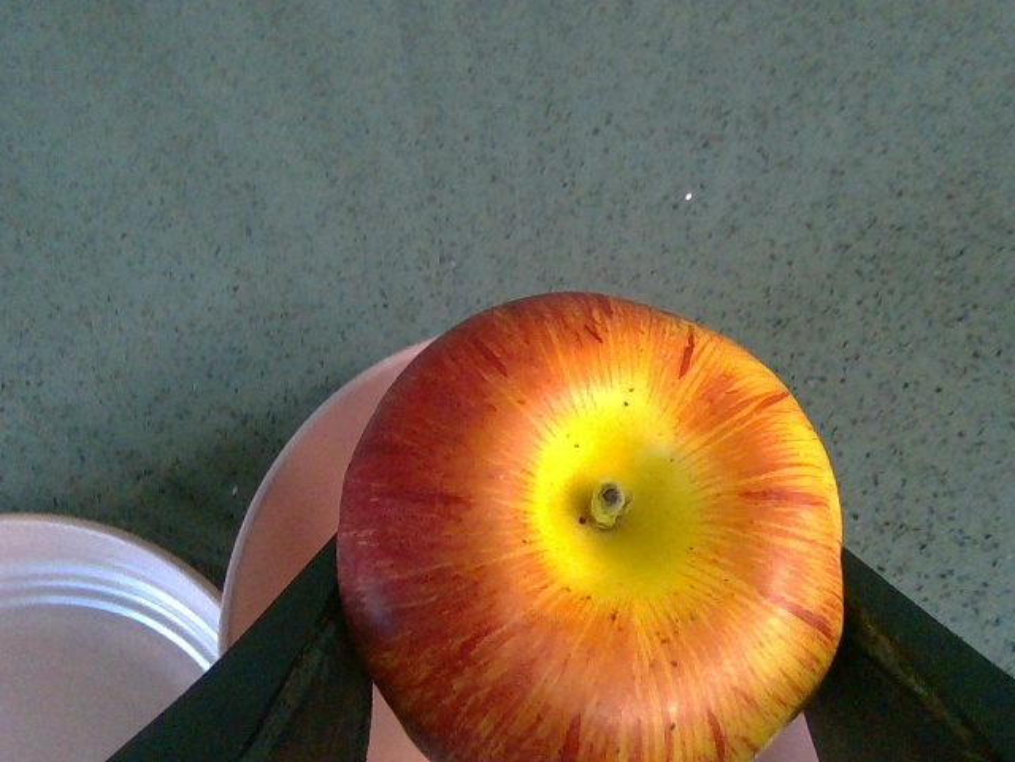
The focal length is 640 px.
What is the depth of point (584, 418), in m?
0.078
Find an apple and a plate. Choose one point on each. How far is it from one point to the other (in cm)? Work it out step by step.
Apple: at (590, 532), depth ≈ 7.5 cm
Plate: at (80, 637), depth ≈ 18.0 cm
Difference across the image ≈ 14.3 cm
Depth difference = 18.0 - 7.5 = 10.5 cm
Distance = √(difference across the image² + depth difference²) = √(14.3² + 10.5²) = 17.7 cm
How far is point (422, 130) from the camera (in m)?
0.274
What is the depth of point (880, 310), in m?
0.232
